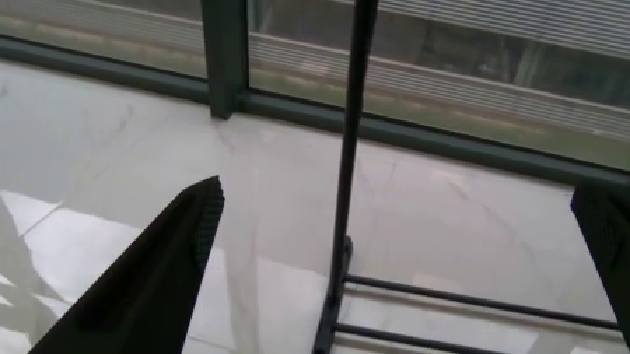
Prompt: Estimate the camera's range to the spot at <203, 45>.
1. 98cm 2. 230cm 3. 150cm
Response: 3

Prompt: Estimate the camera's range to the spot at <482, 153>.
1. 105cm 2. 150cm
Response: 2

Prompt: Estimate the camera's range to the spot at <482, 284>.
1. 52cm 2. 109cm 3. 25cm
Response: 2

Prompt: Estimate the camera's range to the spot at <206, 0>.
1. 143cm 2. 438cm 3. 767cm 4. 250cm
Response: 1

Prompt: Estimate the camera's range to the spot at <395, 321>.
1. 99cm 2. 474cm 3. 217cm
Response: 1

